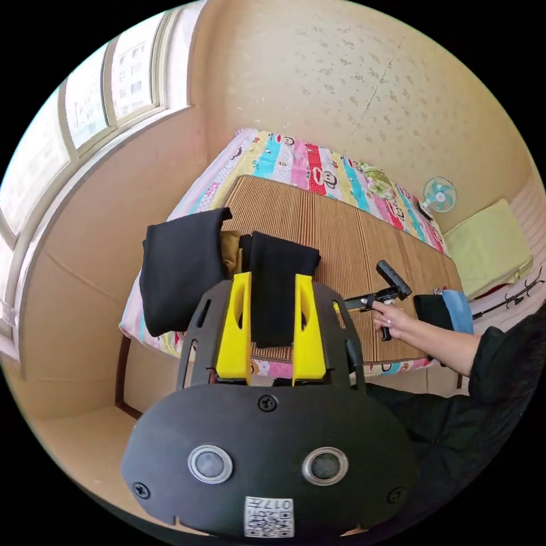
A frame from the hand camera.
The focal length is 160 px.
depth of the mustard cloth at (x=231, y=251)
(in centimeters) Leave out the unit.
44.2

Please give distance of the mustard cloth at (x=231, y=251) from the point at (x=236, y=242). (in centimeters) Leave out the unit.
4.1

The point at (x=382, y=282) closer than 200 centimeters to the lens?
yes

